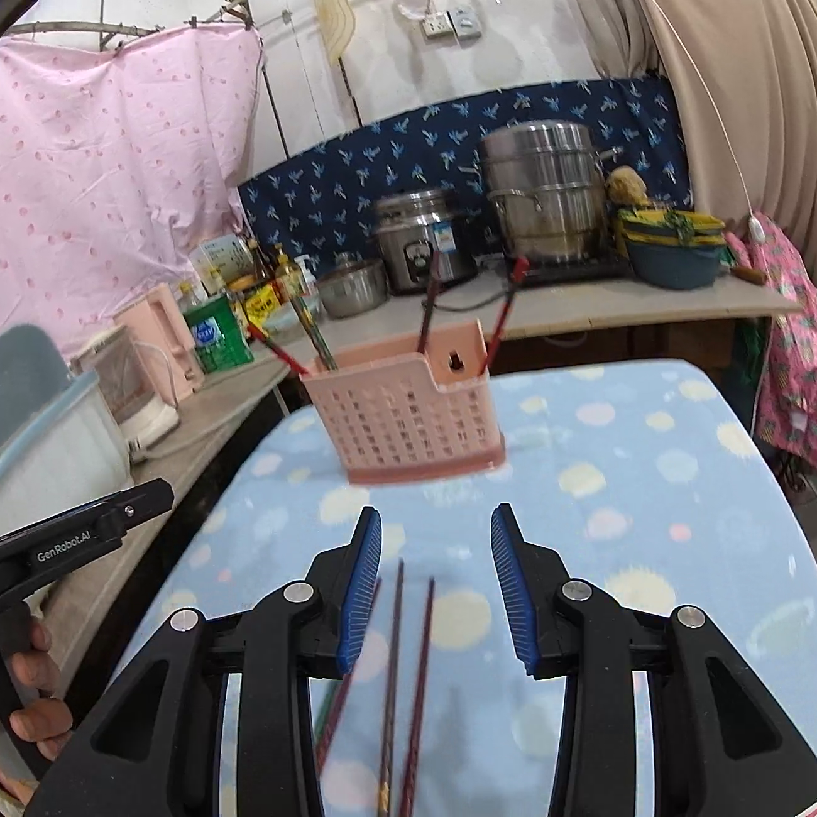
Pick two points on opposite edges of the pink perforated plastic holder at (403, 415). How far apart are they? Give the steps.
True size: about 15.7 cm
Edges: (388, 338), (417, 480)
Size in the image = sqrt((417 - 388)^2 + (480 - 338)^2) = 145 px
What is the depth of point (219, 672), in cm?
6.0
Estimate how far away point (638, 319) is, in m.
0.59
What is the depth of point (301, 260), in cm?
113.8
